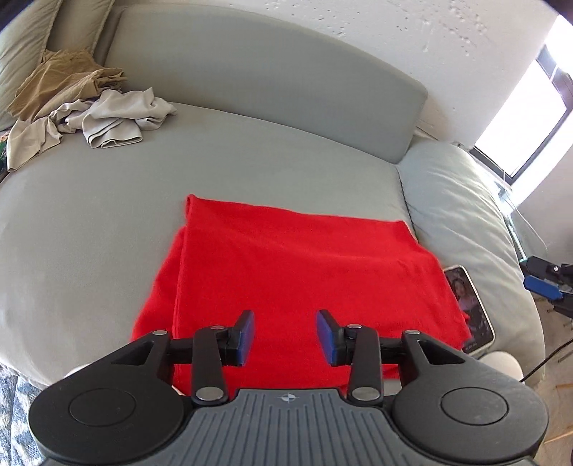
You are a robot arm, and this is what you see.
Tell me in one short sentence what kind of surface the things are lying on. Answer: They are lying on the seat of a light grey sofa.
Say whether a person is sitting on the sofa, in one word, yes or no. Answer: No
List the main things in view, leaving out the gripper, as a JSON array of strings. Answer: ["red cloth", "grey sofa", "beige and brown cloths", "black device", "white cable"]
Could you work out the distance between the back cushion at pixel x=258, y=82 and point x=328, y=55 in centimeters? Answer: 18.8 cm
